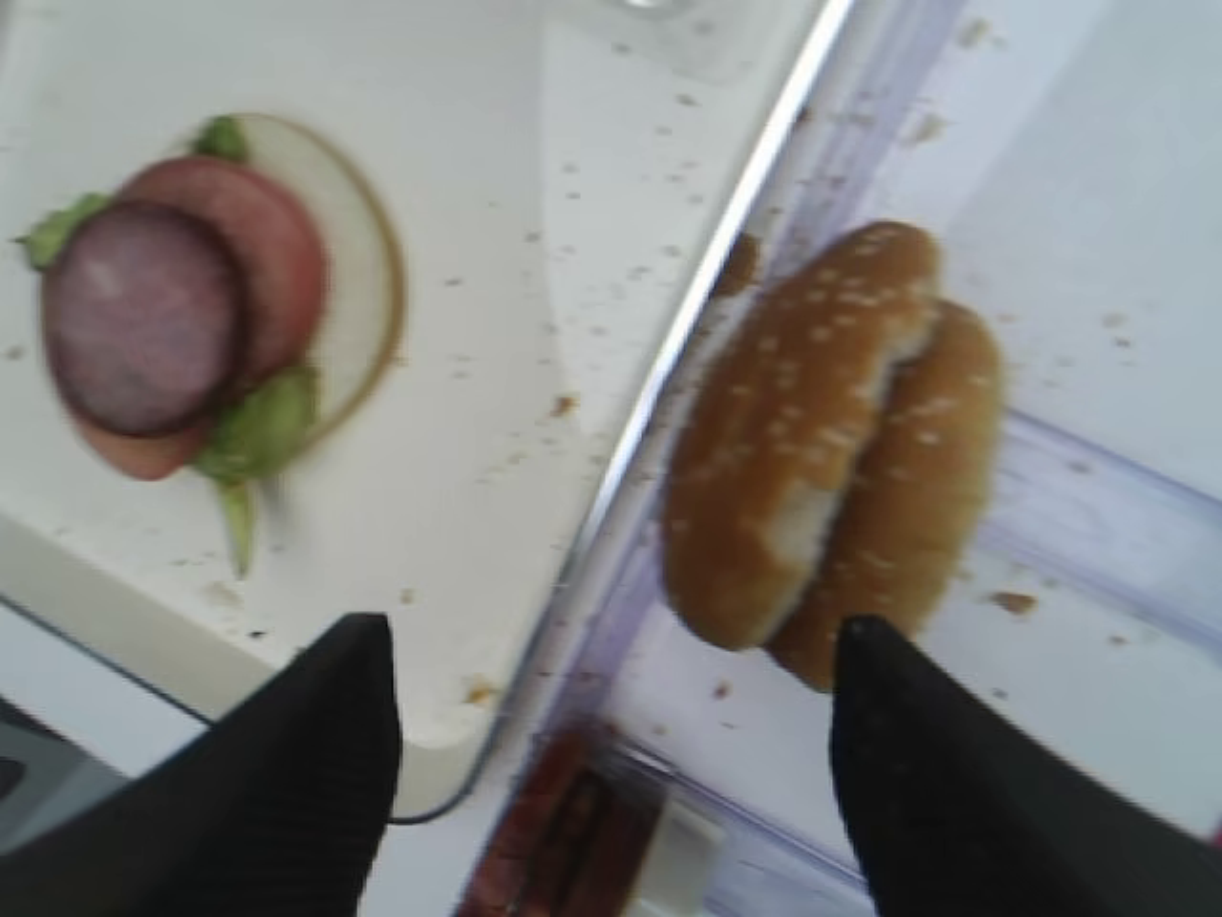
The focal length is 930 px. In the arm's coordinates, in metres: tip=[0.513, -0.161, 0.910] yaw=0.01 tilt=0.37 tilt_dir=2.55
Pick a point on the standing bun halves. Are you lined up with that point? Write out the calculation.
Standing bun halves: at (829, 459)
Where the gripper would land: (694, 572)
Offset right in the image ~ 0.022 m
Offset up in the image ~ 0.025 m
Image right, in the arm's axes = (cos(yaw), sin(yaw)) = (cos(0.01), sin(0.01)) = (1.000, 0.010)
Image up, in the arm's axes = (-sin(yaw), cos(yaw)) = (-0.010, 1.000)
Move = offset right * image right + offset up * image up = 0.022 * (1.000, 0.010) + 0.025 * (-0.010, 1.000) = (0.022, 0.025) m
Goal = tip + move = (0.513, -0.161) + (0.022, 0.025) = (0.535, -0.136) m
Length of the move = sqrt(0.022**2 + 0.025**2) = 0.033 m
Lined up (within 0.02 m)? 0.033 >= 0.02, so no
